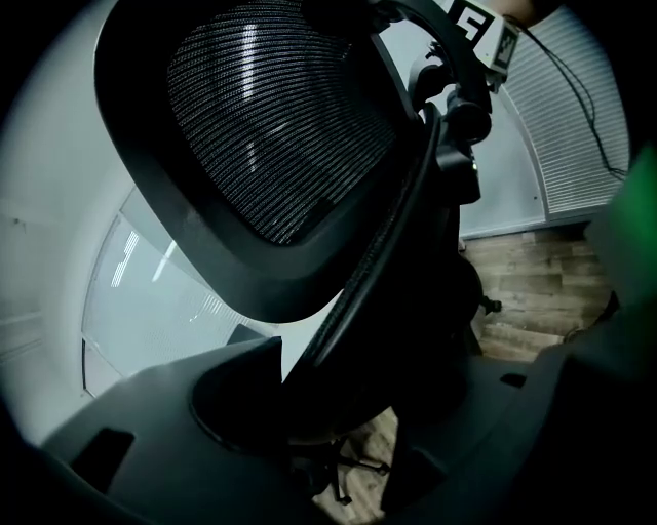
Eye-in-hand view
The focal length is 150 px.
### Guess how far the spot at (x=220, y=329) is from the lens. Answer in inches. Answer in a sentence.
It's roughly 36.8 inches from the lens.

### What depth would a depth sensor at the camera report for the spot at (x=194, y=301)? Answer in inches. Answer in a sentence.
The spot at (x=194, y=301) sits about 34.7 inches away.

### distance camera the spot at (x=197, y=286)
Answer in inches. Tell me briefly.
35.3 inches, roughly.

